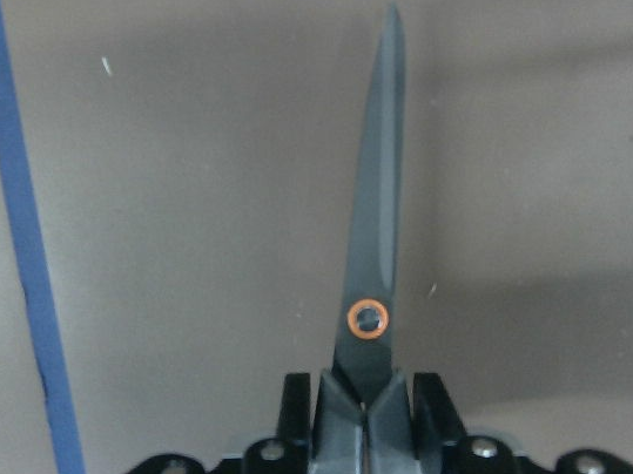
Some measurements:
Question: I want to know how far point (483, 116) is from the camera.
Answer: 6.3 in.

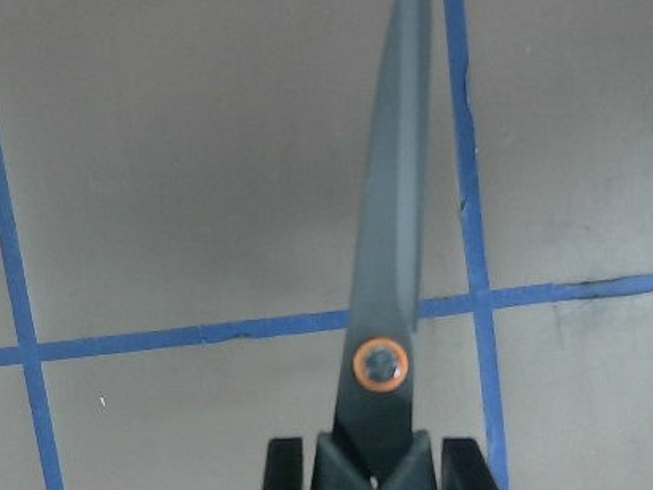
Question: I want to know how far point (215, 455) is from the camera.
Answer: 15.3 in.

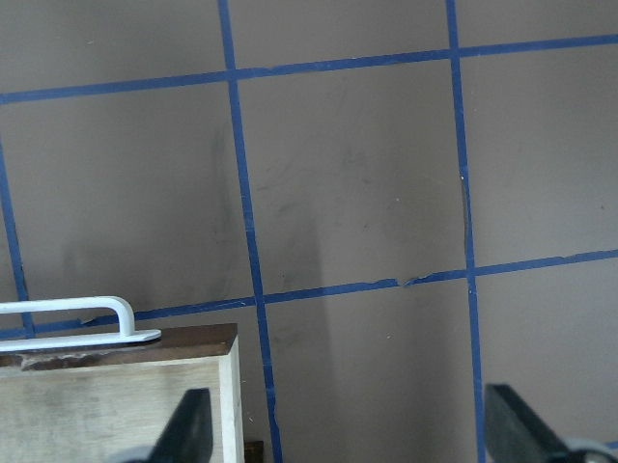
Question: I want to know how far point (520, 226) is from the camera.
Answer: 19.8 in.

